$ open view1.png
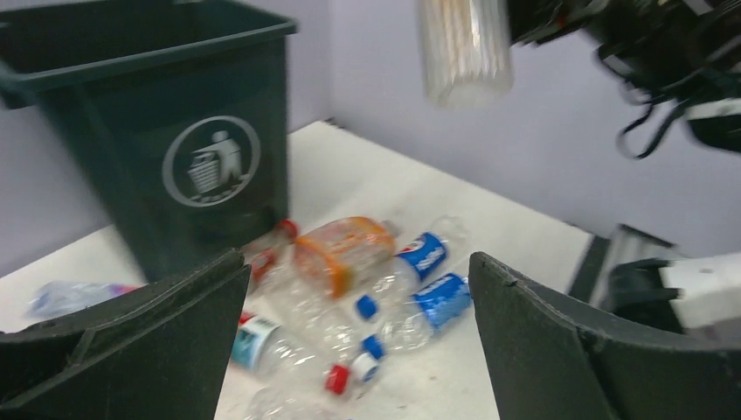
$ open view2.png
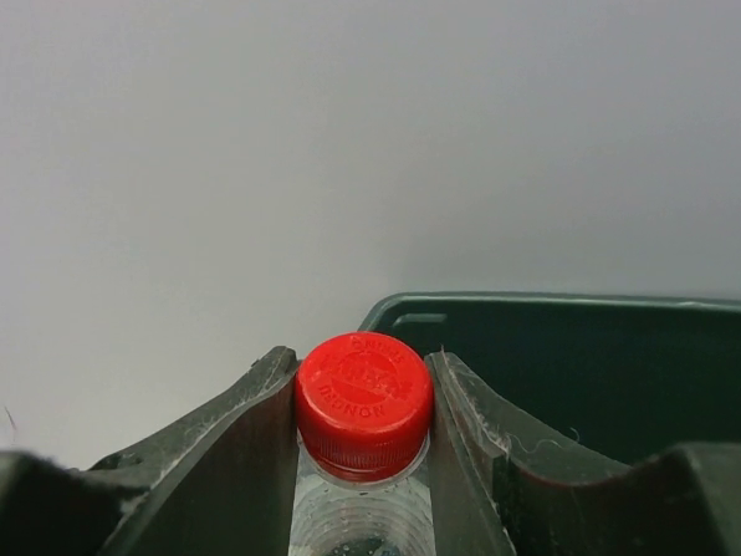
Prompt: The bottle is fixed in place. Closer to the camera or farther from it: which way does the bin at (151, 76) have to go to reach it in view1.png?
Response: Farther.

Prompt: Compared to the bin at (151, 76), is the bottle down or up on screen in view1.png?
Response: Down.

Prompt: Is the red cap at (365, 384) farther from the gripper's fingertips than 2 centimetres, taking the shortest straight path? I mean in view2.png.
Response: Yes.

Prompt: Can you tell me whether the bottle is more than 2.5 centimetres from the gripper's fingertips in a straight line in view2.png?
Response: Yes.

